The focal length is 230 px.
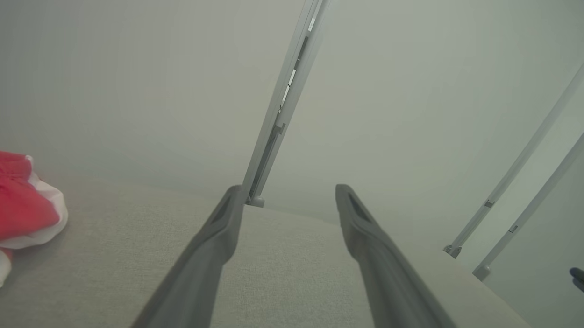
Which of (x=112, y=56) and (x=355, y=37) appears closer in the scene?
(x=112, y=56)

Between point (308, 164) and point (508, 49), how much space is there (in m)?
0.776

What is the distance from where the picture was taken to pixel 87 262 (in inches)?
9.10

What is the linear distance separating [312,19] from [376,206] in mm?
682

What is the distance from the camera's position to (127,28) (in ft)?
1.627

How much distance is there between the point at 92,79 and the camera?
20.52 inches

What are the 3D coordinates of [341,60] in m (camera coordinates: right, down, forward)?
(0.138, -0.290, 0.644)

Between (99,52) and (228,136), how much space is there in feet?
1.131

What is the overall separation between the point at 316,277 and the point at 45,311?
288 mm

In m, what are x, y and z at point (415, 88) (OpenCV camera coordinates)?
(0.389, -0.240, 0.724)

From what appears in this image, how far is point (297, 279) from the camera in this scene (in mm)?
319

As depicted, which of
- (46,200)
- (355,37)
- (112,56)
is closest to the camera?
(46,200)

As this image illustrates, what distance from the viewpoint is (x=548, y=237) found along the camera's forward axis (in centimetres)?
88.7

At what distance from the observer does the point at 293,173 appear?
2.512 feet

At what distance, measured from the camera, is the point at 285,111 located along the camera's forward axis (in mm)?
675

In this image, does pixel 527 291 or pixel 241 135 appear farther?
pixel 527 291

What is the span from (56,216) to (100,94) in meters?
0.439

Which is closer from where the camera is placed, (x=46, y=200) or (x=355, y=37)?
(x=46, y=200)

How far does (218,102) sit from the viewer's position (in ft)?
2.008

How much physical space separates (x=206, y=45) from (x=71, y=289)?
53.0cm

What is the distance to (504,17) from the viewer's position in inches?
26.88

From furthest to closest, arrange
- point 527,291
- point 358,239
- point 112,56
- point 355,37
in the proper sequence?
point 527,291
point 355,37
point 112,56
point 358,239

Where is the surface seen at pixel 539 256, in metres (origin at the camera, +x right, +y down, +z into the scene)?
(0.995, 0.373, 0.884)
